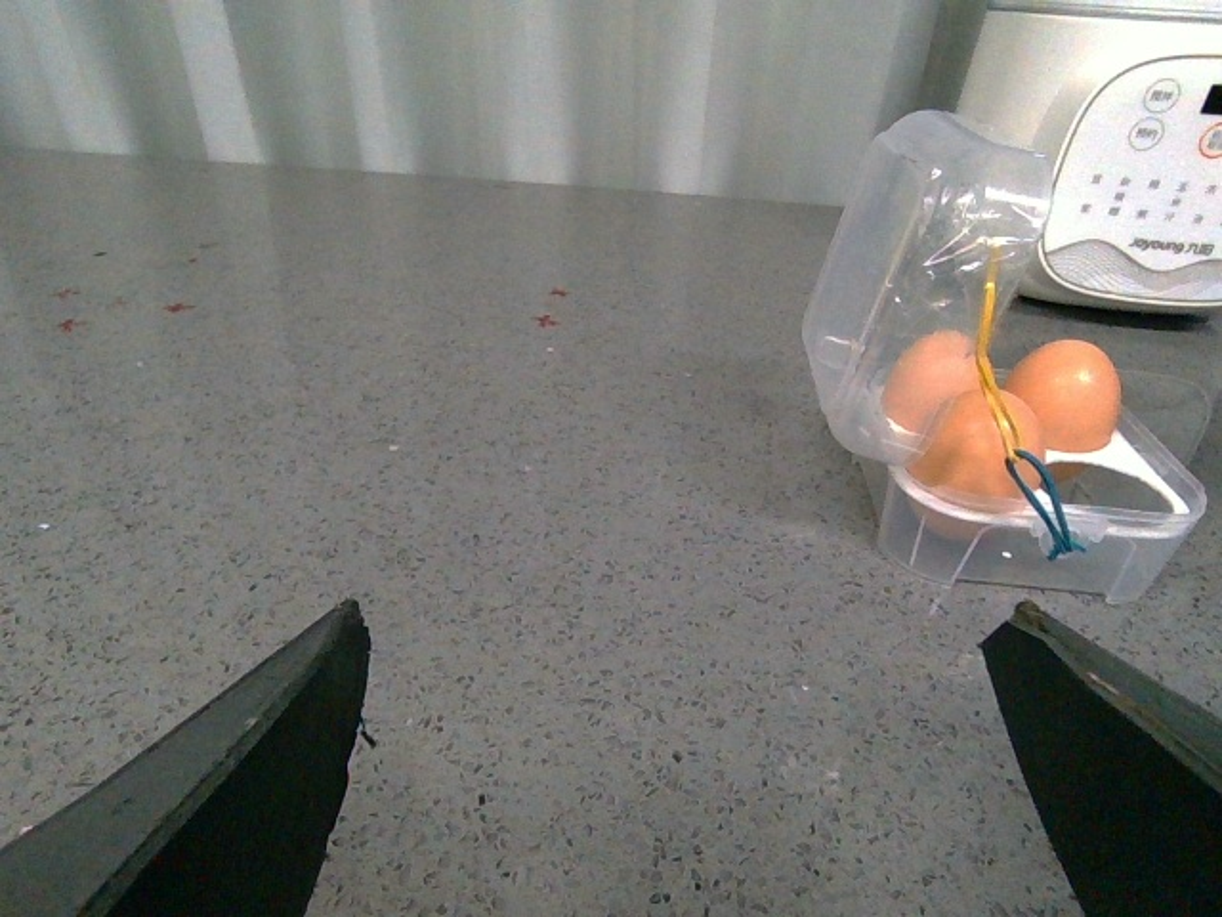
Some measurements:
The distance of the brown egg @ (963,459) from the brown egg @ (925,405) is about 22 millimetres.
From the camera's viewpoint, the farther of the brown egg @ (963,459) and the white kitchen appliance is the white kitchen appliance.
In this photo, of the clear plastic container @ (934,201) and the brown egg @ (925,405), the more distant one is the brown egg.
